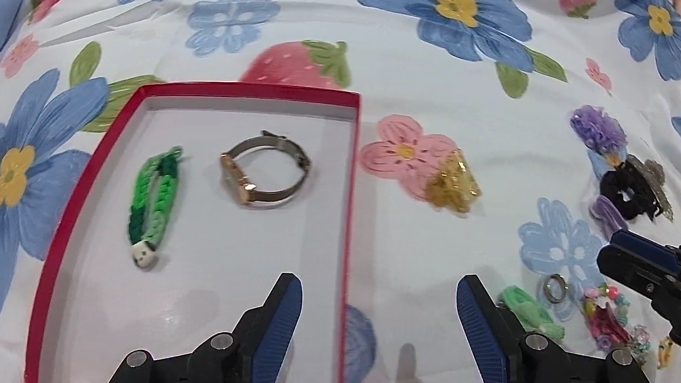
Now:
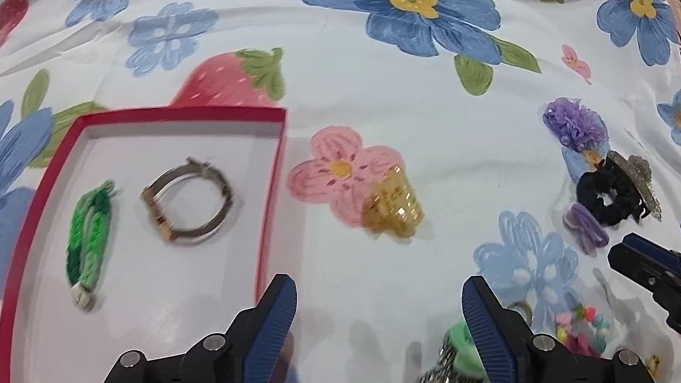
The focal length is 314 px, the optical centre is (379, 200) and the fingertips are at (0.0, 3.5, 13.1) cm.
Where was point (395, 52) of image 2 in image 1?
[444, 54]
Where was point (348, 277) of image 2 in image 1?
[415, 243]
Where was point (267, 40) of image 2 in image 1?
[329, 35]
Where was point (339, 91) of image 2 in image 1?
[399, 85]
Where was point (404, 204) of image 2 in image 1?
[464, 183]
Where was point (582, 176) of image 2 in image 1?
[604, 174]
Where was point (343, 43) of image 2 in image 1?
[399, 44]
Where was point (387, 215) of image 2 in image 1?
[451, 189]
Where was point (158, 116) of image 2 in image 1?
[228, 91]
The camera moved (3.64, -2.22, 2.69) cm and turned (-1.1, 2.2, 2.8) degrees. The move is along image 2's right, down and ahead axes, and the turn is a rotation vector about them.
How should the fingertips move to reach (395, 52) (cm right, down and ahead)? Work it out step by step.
Same point in image 1: (444, 54)
Lens distortion: too large to triangulate
Estimated depth ≈ 29.1 cm
Right of the camera ≈ 1.6 cm
Down from the camera ≈ -15.0 cm
Offset = (right, down, depth) − fingertips = (1.6, -15.0, 29.1) − (0.0, 3.5, 13.1) = (1.6, -18.5, 16.0) cm
Is that point where the fingertips would close? no
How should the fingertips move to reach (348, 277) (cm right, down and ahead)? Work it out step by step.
Same point in image 1: (415, 243)
Lens distortion: small
Corrected for the turn = (415, 243) rotated by (1.1, -2.2, -2.8) degrees = (405, 235)
Parallax in x = 405 − 348 = 57 px
Pixels from centre = 405 − 379 = 26 px
Depth = (focal length × move right − pixels from centre × move ahead) / parallax = (314 × 3.64 − 26 × 2.69) / 57 = (1142.96 − 69.94) / 57 = 1073.02 / 57 = 18.8 cm
Right of the camera = (x − centre x) × depth / focal length = (348 − 379) × 18.8 / 314 = -1.9 cm
Down from the camera = (y − centre y) × depth / focal length = (277 − 200) × 18.8 / 314 = 4.6 cm
Offset = (right, down, depth) − fingertips = (-1.9, 4.6, 18.8) − (0.0, 3.5, 13.1) = (-1.9, 1.1, 5.7) cm
Is that point where the fingertips would close? no
